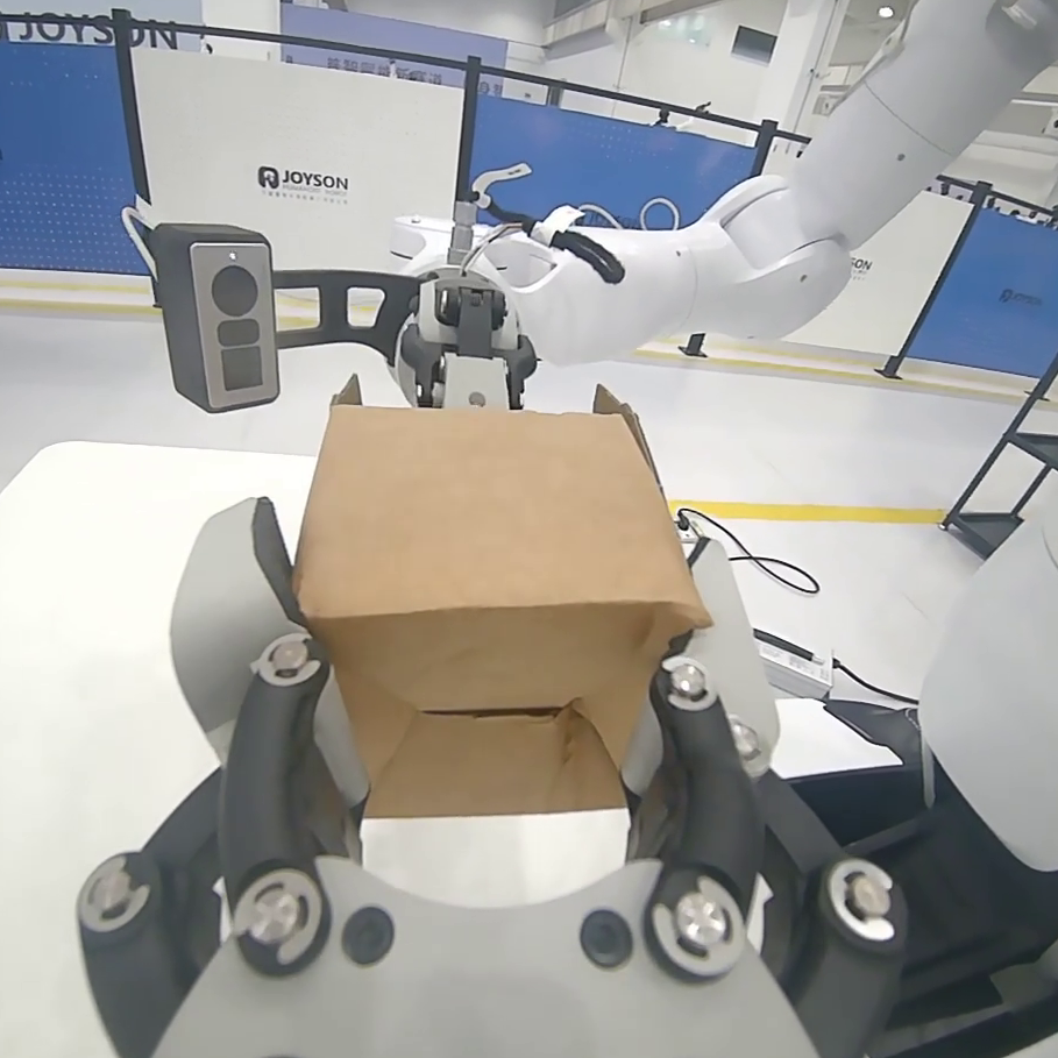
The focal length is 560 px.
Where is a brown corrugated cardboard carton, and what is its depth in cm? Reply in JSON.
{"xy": [496, 587], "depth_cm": 9.9}
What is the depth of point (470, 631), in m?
0.099
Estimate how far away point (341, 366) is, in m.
2.378
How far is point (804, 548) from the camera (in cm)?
177.6
